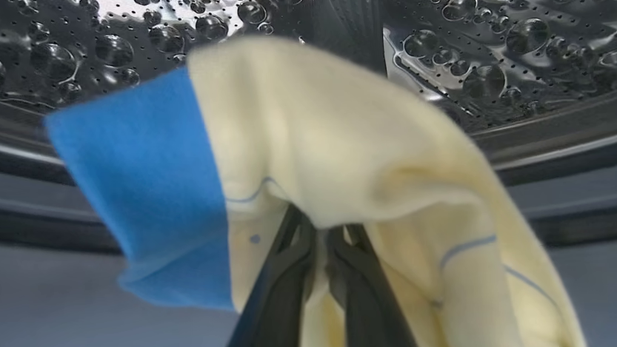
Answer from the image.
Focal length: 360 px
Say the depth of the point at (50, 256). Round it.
Approximately 14 cm
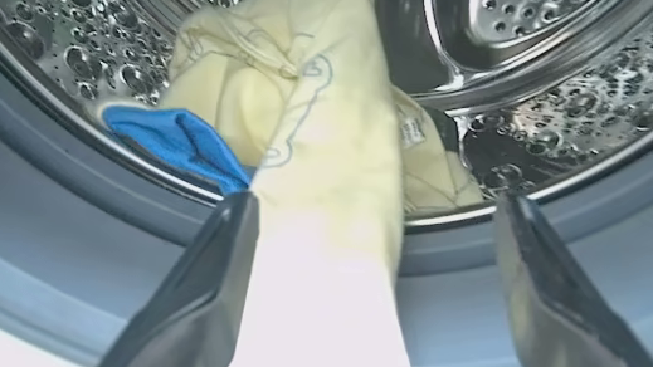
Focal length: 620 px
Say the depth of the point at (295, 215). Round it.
Approximately 21 cm
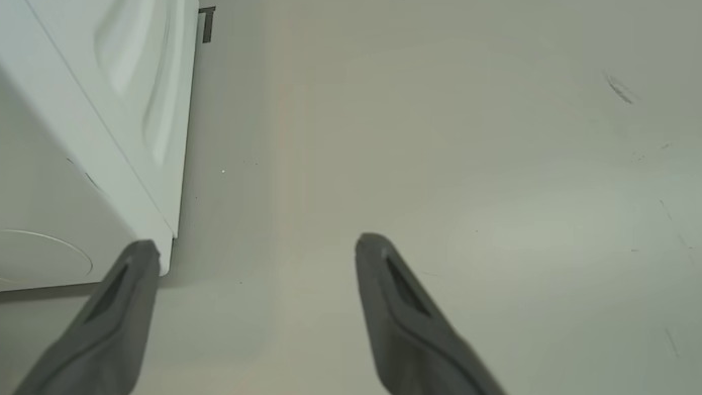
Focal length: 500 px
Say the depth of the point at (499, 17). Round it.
Approximately 65 cm
